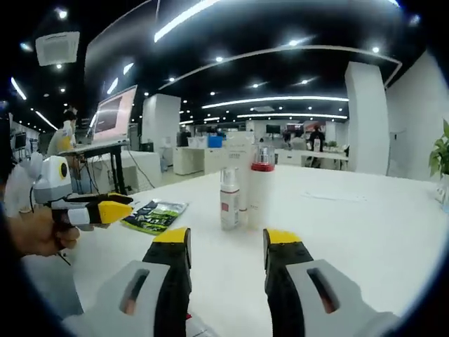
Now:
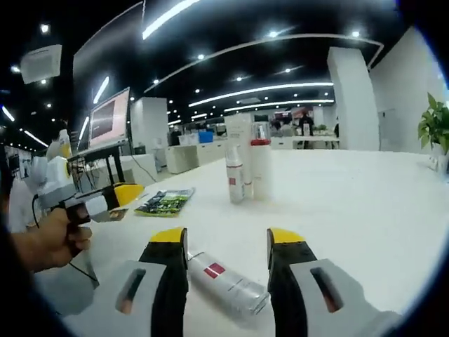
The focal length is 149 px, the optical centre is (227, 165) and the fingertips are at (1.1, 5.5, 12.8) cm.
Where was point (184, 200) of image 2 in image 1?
[174, 216]
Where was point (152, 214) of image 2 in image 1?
[138, 228]
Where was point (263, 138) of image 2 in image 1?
[266, 163]
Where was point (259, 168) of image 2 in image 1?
[257, 196]
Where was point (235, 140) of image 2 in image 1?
[234, 161]
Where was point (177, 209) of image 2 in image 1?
[163, 227]
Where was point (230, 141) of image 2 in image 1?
[228, 162]
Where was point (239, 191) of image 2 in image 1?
[232, 218]
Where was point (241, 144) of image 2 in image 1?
[240, 166]
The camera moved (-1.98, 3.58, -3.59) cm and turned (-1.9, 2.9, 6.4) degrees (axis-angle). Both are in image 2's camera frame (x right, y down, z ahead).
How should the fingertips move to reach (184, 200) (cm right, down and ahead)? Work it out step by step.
Same point in image 1: (174, 216)
Lens distortion: too large to triangulate
Estimated depth ~ 34.5 cm
Right of the camera ~ -10.3 cm
Down from the camera ~ 8.4 cm
Offset = (right, down, depth) - fingertips = (-10.3, 8.4, 34.5) - (1.1, 5.5, 12.8) = (-11.4, 2.9, 21.7) cm
Would the fingertips close on that exact spot? no
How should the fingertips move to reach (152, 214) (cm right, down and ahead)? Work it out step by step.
Same point in image 1: (138, 228)
Lens distortion: too large to triangulate
Estimated depth ~ 28.0 cm
Right of the camera ~ -16.1 cm
Down from the camera ~ 10.5 cm
Offset = (right, down, depth) - fingertips = (-16.1, 10.5, 28.0) - (1.1, 5.5, 12.8) = (-17.2, 5.0, 15.2) cm
Would the fingertips close on that exact spot? no
